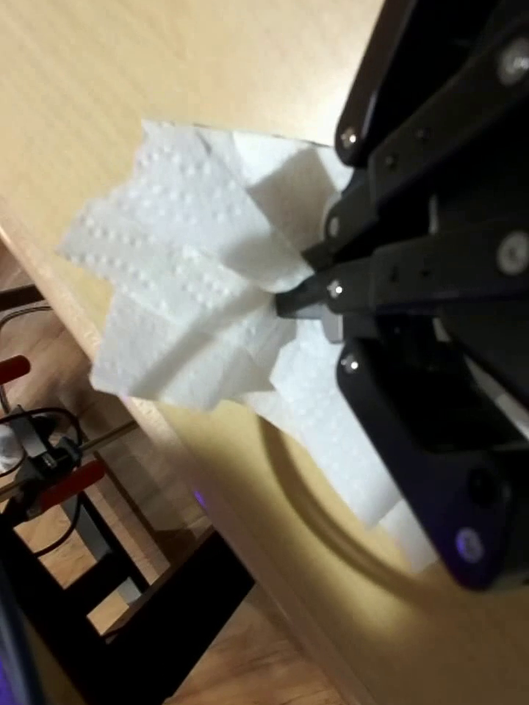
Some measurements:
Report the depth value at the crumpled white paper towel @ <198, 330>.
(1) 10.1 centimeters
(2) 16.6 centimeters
(2) 16.6 centimeters
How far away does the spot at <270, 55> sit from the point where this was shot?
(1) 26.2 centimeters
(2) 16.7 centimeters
(2) 16.7 centimeters
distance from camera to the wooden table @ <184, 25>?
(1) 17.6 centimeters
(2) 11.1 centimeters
(1) 17.6 centimeters
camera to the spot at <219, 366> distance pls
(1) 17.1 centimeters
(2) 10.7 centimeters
(1) 17.1 centimeters
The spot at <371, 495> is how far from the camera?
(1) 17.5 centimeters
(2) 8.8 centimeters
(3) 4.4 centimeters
(1) 17.5 centimeters
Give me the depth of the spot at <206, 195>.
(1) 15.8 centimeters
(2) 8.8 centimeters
(1) 15.8 centimeters
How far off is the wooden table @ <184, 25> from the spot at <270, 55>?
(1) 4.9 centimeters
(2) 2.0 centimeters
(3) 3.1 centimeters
(3) 3.1 centimeters
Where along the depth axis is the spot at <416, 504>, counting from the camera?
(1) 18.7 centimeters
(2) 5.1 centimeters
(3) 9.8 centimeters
(3) 9.8 centimeters
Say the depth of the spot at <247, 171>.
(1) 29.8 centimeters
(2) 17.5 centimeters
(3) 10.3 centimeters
(2) 17.5 centimeters
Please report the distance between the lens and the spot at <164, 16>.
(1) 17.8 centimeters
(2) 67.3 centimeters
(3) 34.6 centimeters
(1) 17.8 centimeters
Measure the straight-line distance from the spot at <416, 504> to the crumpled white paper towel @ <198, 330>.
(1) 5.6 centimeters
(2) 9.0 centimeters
(2) 9.0 centimeters
